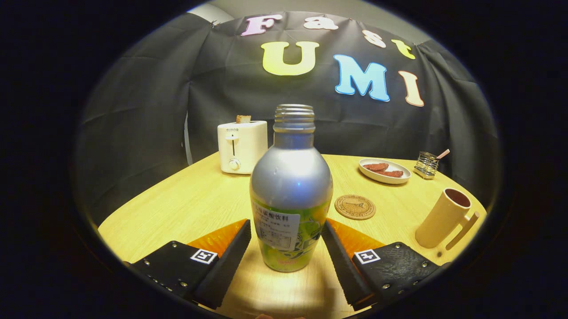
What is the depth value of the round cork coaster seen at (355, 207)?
0.259 m

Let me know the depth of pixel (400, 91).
0.554 m

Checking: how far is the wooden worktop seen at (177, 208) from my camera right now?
0.225 m

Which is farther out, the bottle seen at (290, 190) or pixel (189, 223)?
pixel (189, 223)

